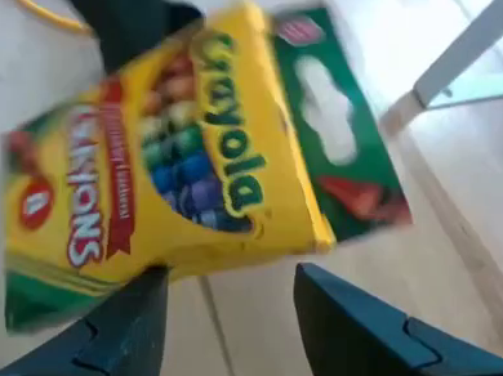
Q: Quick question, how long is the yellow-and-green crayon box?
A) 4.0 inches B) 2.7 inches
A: A
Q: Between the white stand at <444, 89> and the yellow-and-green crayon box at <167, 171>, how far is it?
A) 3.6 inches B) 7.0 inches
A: B
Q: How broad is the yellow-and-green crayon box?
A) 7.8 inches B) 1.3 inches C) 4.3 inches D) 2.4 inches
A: D
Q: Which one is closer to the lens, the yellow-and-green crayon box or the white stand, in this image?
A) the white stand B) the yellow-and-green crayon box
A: B
